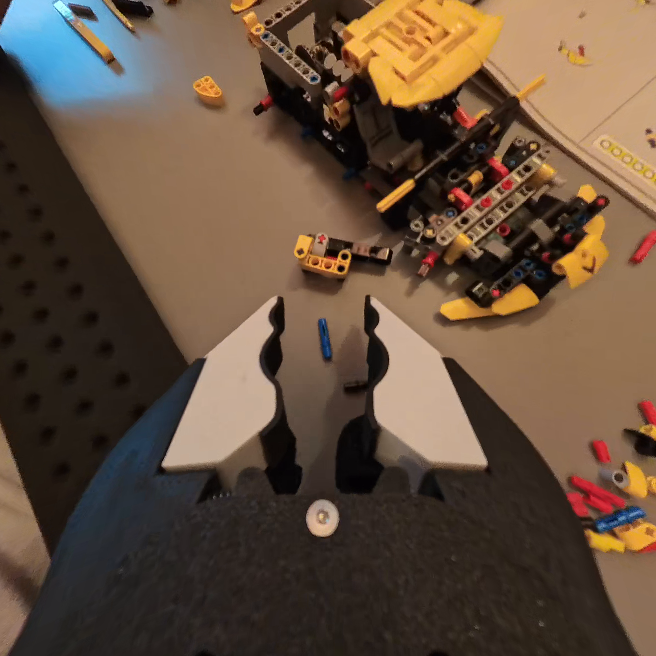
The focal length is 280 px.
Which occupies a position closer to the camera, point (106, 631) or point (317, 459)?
point (106, 631)

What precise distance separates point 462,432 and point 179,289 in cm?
18.2

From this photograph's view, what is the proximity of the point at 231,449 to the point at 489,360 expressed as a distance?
0.152m

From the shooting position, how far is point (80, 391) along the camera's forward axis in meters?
0.150

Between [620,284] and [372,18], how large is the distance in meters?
0.202

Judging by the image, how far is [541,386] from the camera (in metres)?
0.156

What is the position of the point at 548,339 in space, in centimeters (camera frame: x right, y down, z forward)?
(12.9, 0.7, 16.1)

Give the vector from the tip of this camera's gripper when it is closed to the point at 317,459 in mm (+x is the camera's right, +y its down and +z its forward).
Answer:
(-5, 89, 2)

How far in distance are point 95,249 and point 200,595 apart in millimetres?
205

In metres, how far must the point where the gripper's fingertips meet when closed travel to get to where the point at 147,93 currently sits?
0.237

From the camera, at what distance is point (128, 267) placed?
0.181 meters

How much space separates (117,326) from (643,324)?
304mm

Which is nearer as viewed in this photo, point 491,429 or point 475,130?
point 491,429

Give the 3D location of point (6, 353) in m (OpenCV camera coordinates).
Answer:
(-0.183, 0.015, 0.157)

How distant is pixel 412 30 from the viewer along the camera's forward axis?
134mm

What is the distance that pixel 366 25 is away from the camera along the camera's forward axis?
0.137m

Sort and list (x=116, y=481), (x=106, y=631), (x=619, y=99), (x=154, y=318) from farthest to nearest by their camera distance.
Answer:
(x=619, y=99)
(x=154, y=318)
(x=116, y=481)
(x=106, y=631)

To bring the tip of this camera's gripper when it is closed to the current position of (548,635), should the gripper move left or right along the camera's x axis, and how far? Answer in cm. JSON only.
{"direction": "right", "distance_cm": 3.1}

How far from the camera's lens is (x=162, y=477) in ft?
0.196

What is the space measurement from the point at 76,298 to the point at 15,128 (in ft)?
0.483

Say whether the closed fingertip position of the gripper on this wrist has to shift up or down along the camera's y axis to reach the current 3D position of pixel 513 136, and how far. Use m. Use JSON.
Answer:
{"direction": "up", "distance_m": 0.119}

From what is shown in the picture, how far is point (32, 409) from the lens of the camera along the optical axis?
0.149m

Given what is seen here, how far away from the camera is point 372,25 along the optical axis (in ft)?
0.447

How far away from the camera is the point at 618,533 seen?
133mm

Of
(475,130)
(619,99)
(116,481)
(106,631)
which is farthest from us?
(619,99)

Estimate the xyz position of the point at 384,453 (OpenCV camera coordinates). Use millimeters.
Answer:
(15, 33, 71)

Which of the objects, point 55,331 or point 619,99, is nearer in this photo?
point 55,331
